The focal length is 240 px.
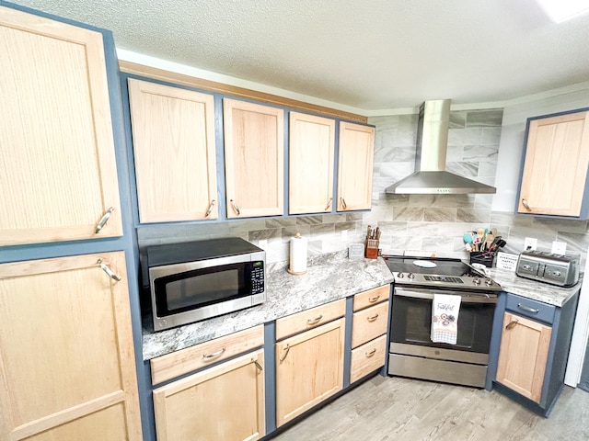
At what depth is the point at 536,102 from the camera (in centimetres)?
201

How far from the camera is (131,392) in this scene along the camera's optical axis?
996 mm

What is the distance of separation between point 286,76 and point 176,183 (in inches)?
42.6

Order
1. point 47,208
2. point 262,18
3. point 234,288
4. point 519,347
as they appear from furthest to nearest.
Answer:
point 519,347, point 234,288, point 262,18, point 47,208

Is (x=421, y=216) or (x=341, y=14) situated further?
(x=421, y=216)

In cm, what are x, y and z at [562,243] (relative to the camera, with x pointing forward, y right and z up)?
(194, 218, -19)

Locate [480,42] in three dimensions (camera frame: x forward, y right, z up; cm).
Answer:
(127, 99, 95)

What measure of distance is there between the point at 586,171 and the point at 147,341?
9.46 feet

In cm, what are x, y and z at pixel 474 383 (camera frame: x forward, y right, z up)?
(192, 144, -131)

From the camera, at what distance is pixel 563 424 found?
164cm

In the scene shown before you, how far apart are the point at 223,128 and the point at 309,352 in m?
1.49

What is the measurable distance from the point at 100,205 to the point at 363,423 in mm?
2063

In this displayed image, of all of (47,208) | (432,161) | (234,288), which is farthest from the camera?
(432,161)

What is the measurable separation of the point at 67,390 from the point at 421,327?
7.04 feet

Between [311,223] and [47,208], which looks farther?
[311,223]

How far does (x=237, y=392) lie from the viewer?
1.30 m

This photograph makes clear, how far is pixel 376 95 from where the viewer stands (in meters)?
2.01

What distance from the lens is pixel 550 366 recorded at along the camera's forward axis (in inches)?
63.1

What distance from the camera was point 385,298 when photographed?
1907 mm

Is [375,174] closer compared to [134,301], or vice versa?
[134,301]

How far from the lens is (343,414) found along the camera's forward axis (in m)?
1.74

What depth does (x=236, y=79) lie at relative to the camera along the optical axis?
1.72m

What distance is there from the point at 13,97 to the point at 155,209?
61cm
